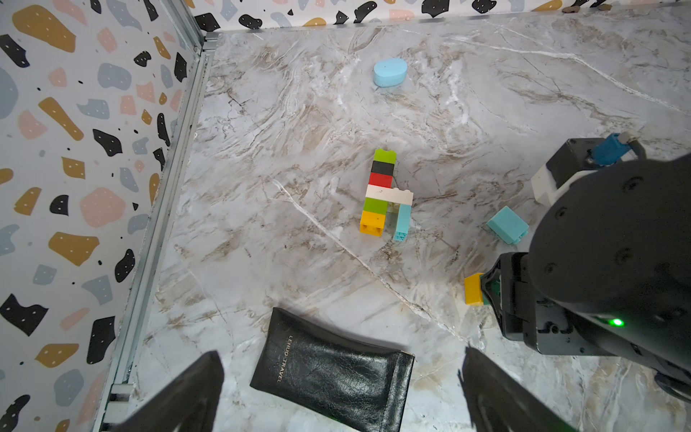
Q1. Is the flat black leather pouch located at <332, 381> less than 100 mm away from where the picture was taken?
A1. No.

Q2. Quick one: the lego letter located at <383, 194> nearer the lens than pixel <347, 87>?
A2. Yes.

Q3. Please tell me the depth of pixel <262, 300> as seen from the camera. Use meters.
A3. 0.329 m.

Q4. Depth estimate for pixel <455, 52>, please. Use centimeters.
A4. 46.9 cm.

